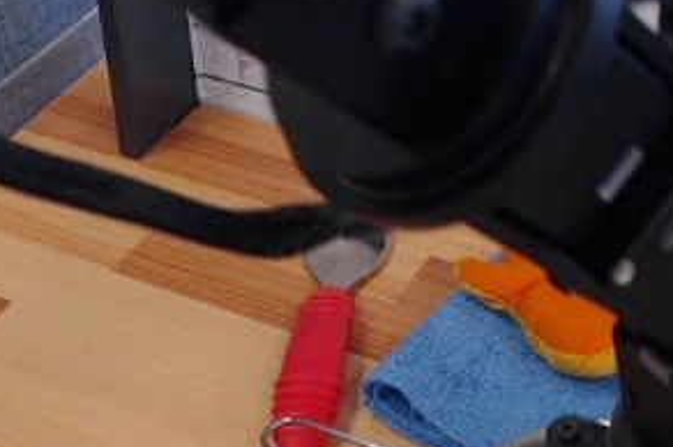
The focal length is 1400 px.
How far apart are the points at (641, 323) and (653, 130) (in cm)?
3.2
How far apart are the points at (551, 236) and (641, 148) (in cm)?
1.7
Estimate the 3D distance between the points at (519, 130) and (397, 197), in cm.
1.8
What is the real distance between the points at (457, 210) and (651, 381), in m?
0.102
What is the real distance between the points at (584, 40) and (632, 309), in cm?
5.8
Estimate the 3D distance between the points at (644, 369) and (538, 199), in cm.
7.9
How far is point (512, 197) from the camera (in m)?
0.185
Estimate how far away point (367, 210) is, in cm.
17.5
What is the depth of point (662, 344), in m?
0.254
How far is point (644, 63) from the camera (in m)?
0.184
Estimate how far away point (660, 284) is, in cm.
20.7
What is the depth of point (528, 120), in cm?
16.0
